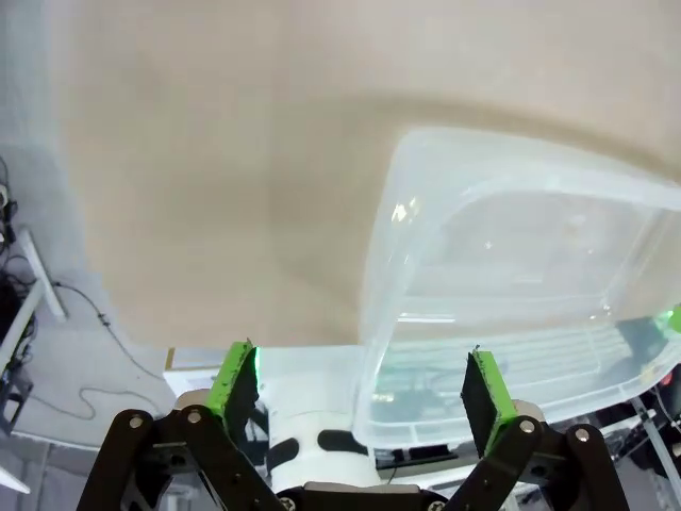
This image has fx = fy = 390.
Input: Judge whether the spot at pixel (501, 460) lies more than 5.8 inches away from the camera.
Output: No.
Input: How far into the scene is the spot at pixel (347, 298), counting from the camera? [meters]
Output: 0.292 meters.
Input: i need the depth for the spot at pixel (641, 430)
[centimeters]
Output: 82.4 centimeters.
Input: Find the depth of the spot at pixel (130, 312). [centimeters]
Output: 27.9 centimeters.
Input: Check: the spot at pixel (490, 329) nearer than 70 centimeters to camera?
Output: Yes.
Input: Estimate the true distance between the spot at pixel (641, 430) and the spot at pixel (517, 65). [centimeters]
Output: 119.7 centimeters.
